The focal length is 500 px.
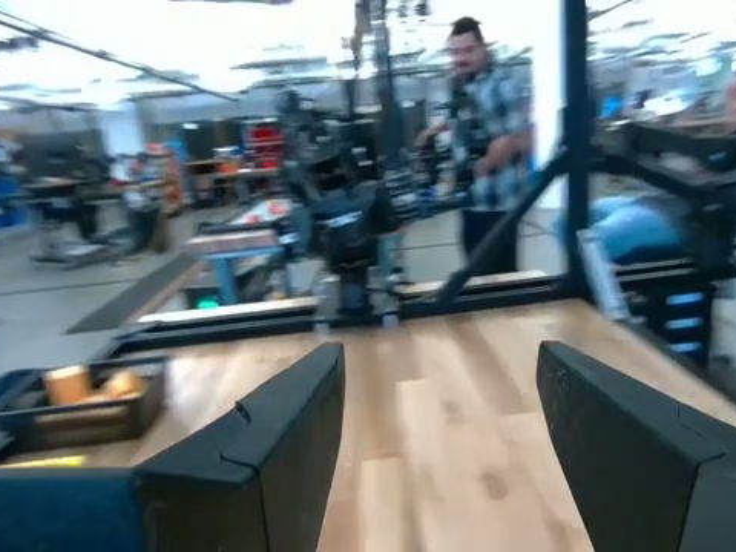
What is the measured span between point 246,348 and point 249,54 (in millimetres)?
4561

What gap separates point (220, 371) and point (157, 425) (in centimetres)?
12.6

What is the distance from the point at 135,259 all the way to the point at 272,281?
9.912 ft

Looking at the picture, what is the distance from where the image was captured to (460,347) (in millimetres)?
657

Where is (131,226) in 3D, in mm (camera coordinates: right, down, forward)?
(-2282, -481, 4960)

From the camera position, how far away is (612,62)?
3448 millimetres

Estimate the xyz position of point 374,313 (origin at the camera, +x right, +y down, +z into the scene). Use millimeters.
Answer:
(12, 58, 769)

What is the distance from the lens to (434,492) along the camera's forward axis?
39.8 cm

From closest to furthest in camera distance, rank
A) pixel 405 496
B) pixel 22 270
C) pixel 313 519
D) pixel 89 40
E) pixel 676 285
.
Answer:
pixel 313 519, pixel 405 496, pixel 676 285, pixel 89 40, pixel 22 270

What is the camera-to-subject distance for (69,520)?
0.04m

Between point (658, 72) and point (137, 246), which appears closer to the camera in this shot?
point (658, 72)

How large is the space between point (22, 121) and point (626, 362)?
553.4 cm

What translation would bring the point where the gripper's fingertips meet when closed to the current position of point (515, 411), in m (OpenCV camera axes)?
(0.133, 0.118, 0.385)

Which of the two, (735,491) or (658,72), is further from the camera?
(658,72)

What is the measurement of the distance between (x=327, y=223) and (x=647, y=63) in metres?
3.80

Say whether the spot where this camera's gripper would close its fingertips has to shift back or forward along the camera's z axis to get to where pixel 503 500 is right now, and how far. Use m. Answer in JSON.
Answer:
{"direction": "forward", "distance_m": 0.269}

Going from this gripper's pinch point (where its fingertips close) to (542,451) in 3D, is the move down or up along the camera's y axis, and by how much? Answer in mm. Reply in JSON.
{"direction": "down", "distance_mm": 136}

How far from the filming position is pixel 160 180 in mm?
4882

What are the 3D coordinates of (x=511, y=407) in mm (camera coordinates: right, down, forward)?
(148, 135, 501)

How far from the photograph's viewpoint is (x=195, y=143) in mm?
4828

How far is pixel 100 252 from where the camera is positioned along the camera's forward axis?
498.0cm

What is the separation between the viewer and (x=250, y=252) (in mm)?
1754

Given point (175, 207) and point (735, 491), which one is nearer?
point (735, 491)

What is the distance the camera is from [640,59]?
134.59 inches

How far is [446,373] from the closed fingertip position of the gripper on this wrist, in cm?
50.2

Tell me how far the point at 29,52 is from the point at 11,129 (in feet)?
2.28

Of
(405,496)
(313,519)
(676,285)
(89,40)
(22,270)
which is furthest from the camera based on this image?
(22,270)
